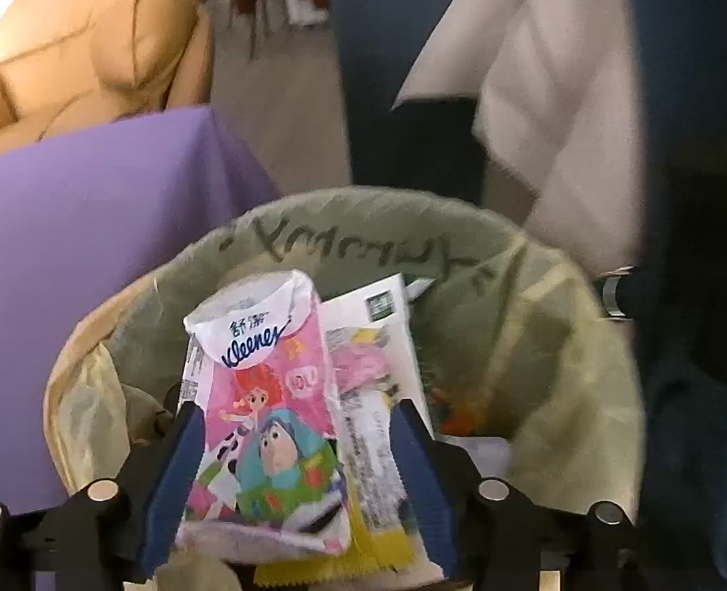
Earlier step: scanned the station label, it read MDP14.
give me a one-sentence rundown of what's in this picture A gripper's view down into a round bin with a pale liner holding a Kleenex pack and other wrappers, with a purple-covered surface and a tan sofa behind it.
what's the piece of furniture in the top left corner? a tan sofa
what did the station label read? MDP14
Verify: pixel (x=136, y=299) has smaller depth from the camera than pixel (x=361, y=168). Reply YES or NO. YES
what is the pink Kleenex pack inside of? the lined bin
